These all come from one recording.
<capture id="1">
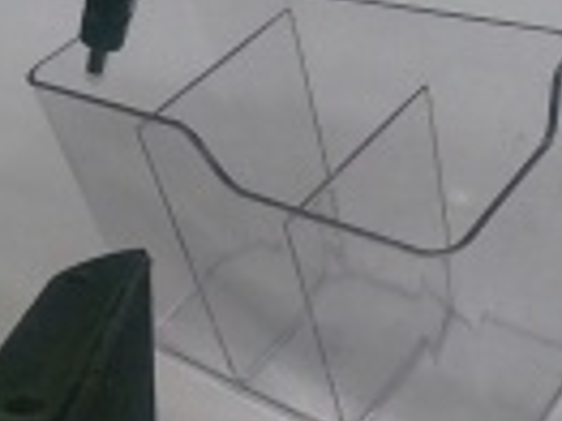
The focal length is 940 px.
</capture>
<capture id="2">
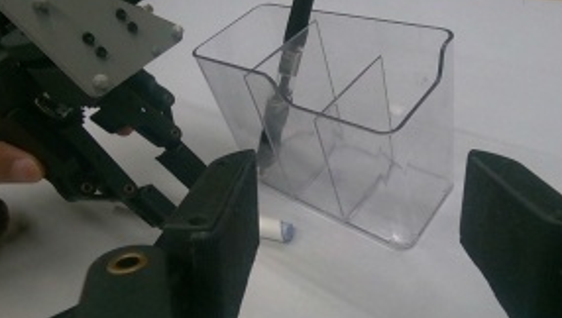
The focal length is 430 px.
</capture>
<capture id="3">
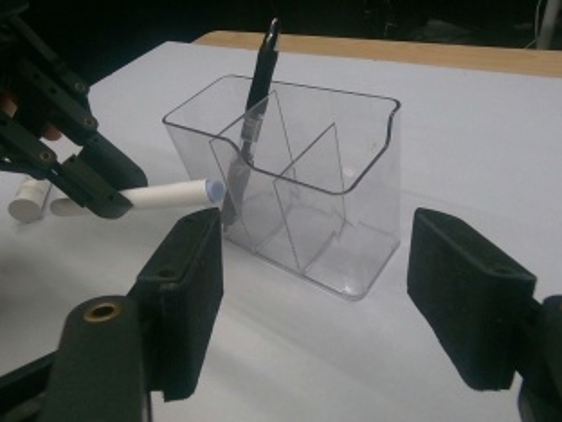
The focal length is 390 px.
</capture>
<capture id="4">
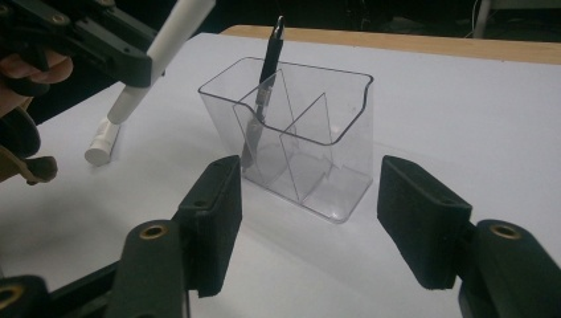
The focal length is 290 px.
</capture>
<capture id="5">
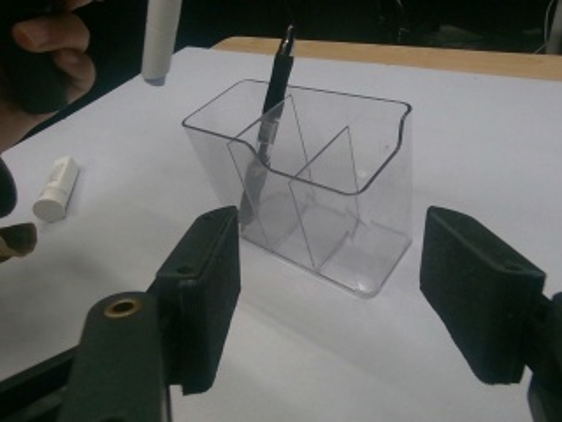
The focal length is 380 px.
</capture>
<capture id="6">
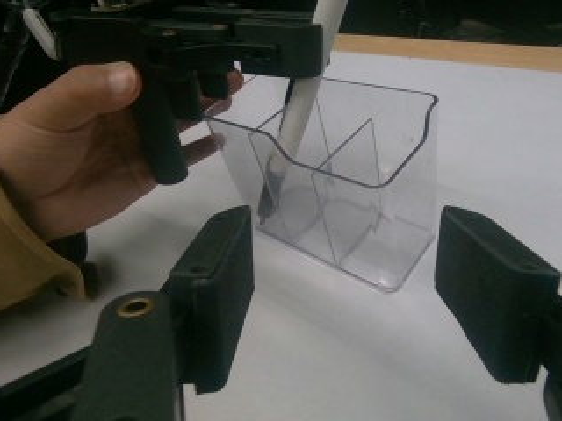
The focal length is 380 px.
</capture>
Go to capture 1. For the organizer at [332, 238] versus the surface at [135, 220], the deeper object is the surface at [135, 220].
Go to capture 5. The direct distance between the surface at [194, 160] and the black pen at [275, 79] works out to 19 centimetres.
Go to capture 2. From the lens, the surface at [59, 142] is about 23 centimetres away.
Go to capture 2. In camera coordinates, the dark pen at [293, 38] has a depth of 23 centimetres.
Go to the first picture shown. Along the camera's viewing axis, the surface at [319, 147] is 28 centimetres out.
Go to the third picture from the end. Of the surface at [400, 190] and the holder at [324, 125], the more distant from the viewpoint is the holder at [324, 125].
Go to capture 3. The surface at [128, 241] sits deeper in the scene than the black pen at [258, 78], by 8 centimetres.
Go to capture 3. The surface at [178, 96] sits 51 centimetres from the camera.
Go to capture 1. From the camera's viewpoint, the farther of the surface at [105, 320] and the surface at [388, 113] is the surface at [388, 113].
